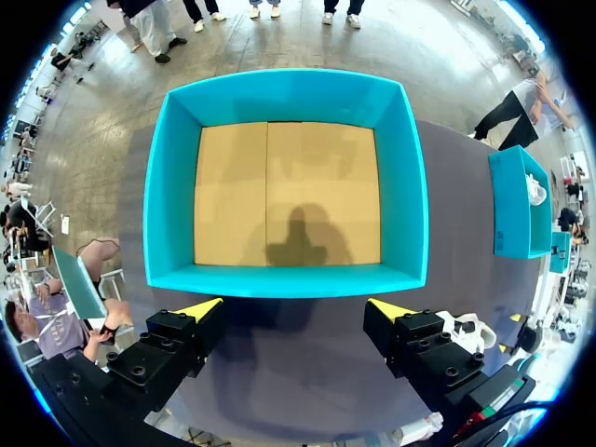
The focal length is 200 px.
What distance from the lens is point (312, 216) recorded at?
34.4 centimetres

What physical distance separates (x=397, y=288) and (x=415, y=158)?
0.169 meters

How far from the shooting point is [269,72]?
0.687 feet

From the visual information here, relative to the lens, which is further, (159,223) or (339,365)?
(339,365)

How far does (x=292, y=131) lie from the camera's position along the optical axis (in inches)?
13.51

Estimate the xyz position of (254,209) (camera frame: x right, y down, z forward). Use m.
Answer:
(-0.074, -0.032, 0.343)

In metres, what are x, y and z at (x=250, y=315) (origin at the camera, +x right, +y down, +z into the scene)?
(-0.087, 0.167, 0.345)

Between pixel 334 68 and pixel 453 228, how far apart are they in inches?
56.17

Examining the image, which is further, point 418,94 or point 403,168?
point 418,94

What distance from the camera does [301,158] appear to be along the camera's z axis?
34.4 centimetres

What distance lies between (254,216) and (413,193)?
260mm

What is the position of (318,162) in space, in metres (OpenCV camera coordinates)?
(0.039, -0.119, 0.344)

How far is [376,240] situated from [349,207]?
0.081 metres

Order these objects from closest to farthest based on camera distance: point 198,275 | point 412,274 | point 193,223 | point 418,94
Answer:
point 412,274 < point 198,275 < point 193,223 < point 418,94

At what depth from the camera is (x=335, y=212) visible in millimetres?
345

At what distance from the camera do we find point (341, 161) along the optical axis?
34.4 centimetres

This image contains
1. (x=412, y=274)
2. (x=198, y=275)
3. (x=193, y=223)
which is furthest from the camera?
(x=193, y=223)

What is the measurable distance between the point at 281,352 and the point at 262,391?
0.477ft

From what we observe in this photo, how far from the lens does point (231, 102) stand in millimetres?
273

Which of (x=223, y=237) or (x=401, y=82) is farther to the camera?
(x=401, y=82)

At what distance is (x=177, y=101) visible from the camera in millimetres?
237

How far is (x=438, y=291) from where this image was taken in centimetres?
34.8

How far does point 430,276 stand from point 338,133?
35.6cm
